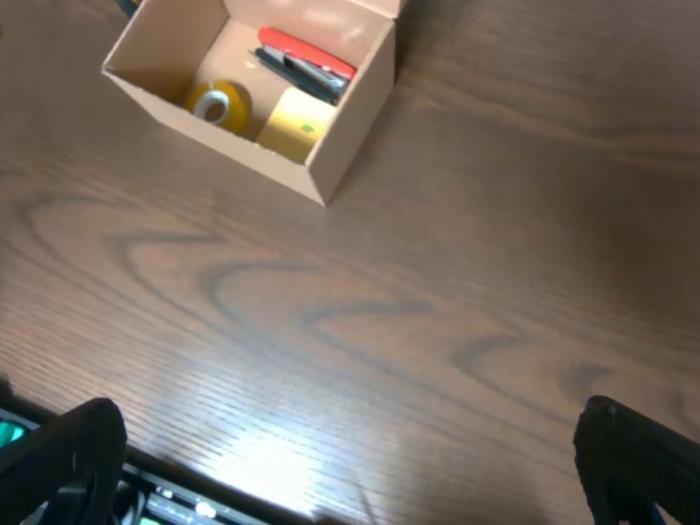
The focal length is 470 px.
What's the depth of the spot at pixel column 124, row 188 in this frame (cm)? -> ~45.3cm
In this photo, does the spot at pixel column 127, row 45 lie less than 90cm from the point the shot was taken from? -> yep
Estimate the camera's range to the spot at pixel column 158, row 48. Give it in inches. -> ~16.6in
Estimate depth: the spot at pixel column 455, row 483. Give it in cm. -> ~38.7cm
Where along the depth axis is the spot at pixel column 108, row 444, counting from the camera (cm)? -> ~9.3cm
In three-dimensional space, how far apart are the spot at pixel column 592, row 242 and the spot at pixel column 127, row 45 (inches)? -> ~16.8in
